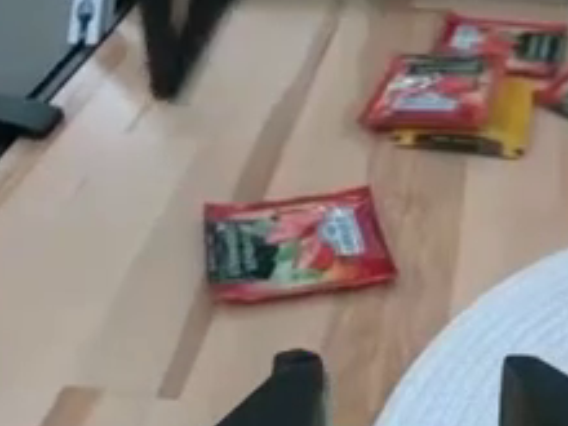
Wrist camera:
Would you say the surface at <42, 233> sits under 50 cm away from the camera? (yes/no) Yes.
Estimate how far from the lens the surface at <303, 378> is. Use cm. 9.7 cm.
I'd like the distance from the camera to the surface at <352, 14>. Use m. 0.541 m.
